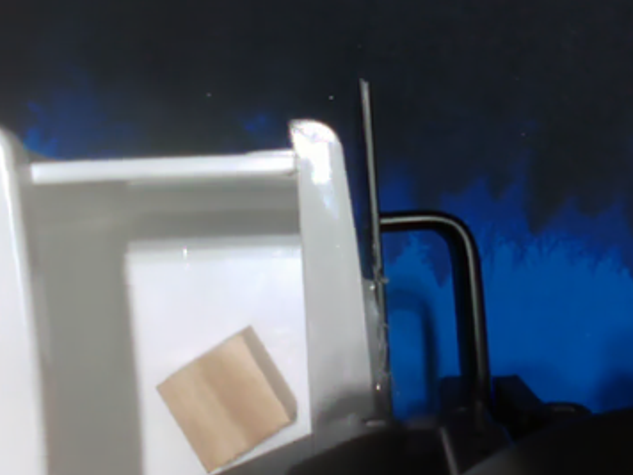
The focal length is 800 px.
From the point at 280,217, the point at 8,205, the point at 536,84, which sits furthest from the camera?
the point at 536,84

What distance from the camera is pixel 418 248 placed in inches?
14.66

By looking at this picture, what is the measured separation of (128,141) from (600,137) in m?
0.221

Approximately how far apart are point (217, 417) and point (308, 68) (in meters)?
0.194

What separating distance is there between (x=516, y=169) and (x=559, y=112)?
0.110ft

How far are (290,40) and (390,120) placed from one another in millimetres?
61

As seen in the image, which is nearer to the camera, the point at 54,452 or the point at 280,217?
the point at 54,452

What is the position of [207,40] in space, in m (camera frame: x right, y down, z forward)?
(-0.052, -0.094, 0.380)

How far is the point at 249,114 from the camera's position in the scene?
14.91 inches

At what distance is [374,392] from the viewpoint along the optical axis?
0.177 metres

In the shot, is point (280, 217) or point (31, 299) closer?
point (31, 299)

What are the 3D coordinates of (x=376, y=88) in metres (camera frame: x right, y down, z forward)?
(0.028, -0.071, 0.377)

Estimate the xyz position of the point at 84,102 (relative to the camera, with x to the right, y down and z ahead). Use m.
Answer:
(-0.109, -0.064, 0.381)

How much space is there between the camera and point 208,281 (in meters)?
0.271

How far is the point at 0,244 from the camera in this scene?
0.177 meters

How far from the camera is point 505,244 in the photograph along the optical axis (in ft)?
1.222

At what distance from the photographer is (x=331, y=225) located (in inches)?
7.35

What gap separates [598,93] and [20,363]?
0.292 metres

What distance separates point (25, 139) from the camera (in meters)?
0.382

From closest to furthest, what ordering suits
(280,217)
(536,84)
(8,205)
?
(8,205) < (280,217) < (536,84)

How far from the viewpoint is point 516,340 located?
371 mm

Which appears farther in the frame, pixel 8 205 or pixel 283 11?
pixel 283 11
